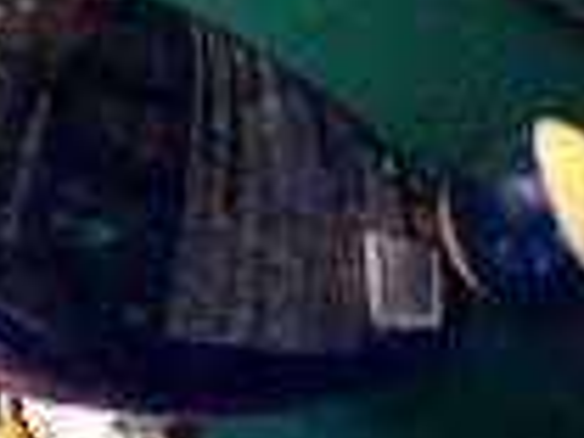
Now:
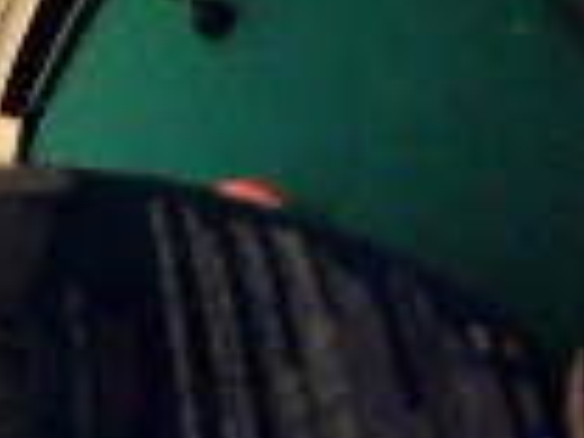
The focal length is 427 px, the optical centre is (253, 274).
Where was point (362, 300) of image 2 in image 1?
[306, 114]
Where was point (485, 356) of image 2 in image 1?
[392, 177]
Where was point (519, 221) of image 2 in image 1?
[442, 122]
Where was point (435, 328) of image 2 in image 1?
[349, 139]
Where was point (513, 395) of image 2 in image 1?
[410, 213]
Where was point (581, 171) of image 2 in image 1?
[494, 87]
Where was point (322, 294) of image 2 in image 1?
[267, 95]
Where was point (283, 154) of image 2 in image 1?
hidden
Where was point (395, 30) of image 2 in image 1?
out of view
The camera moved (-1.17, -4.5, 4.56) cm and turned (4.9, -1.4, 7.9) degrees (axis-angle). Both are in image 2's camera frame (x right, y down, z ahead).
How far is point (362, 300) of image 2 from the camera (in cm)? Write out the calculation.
Match in image 1: (306, 114)
Lens distortion: too large to triangulate
Depth by eye ≈ 8.0 cm
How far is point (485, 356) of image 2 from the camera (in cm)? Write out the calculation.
Match in image 1: (392, 177)
Lens distortion: too large to triangulate
Depth by eye ≈ 9.9 cm
